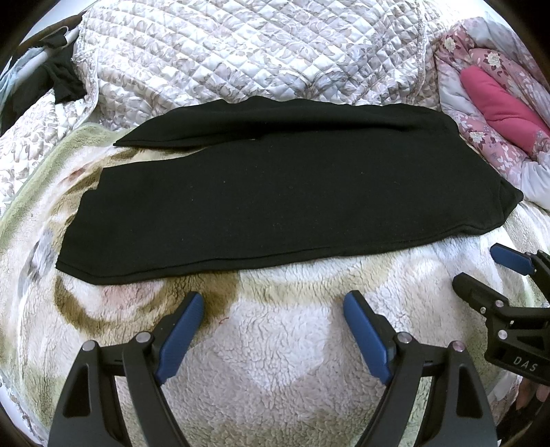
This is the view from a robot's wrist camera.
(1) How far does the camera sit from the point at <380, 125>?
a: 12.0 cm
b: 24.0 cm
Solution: b
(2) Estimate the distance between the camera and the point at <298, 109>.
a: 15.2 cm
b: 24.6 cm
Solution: b
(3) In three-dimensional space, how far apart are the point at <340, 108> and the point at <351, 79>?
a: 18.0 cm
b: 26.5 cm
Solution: a
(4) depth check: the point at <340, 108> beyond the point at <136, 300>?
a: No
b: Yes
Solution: b
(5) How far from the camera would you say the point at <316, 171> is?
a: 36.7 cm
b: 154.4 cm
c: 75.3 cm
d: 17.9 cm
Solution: d
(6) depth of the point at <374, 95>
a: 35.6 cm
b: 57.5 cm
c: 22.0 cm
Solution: a
